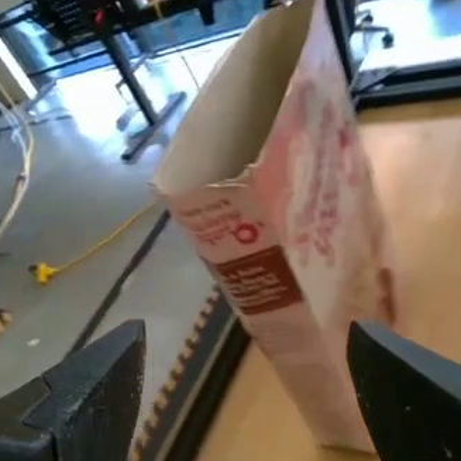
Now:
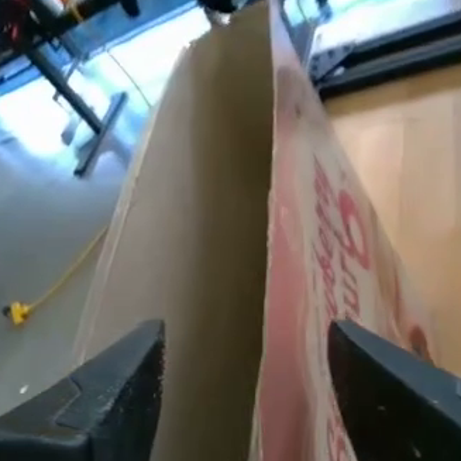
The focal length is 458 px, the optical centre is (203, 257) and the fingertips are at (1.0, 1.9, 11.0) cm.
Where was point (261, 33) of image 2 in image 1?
[307, 11]
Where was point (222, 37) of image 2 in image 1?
[283, 14]
